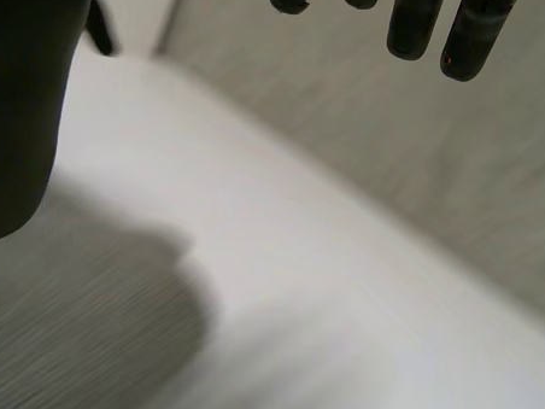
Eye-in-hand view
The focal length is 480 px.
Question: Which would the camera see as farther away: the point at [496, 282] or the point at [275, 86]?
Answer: Probably the point at [275, 86].

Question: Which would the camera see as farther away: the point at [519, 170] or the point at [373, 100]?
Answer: Probably the point at [373, 100].

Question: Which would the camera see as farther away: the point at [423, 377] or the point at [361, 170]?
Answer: Probably the point at [361, 170].

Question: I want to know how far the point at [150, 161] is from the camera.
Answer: That's 59.8 cm.

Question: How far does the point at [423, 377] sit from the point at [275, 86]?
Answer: Close to 50.5 cm.

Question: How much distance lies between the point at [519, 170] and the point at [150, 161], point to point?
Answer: Looks like 46.5 cm.

